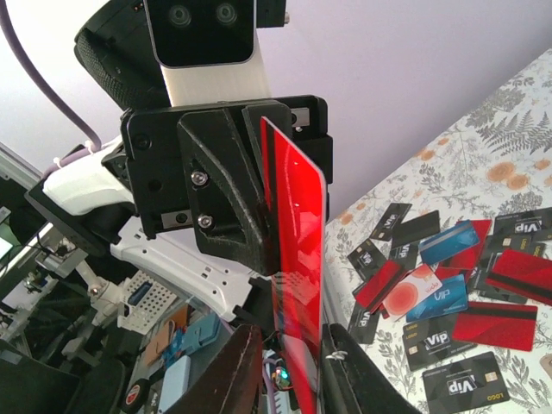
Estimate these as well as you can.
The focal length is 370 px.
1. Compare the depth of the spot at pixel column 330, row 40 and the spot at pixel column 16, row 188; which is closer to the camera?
The spot at pixel column 330, row 40
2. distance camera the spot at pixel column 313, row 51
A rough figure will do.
683 mm
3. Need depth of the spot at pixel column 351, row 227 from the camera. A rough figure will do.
742 mm
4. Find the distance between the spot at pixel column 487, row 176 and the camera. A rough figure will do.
570 mm
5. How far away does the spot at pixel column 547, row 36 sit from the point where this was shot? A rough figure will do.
699 mm
